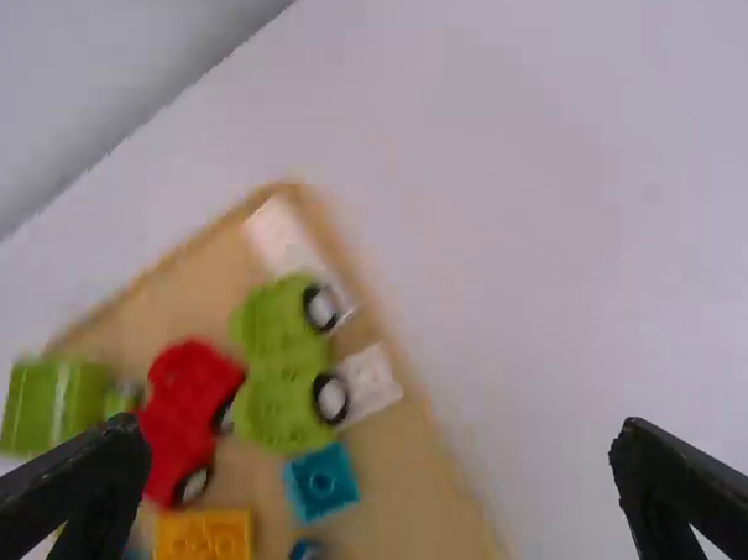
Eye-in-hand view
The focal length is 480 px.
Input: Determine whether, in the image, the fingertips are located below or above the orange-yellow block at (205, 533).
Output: In the image, the fingertips are above the orange-yellow block at (205, 533).
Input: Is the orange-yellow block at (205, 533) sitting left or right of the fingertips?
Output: I'm going with left.
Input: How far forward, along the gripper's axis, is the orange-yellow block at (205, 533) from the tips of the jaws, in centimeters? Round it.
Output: 10 cm more.
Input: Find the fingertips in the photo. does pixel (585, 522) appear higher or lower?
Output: Pixel (585, 522) is lower in the photo.
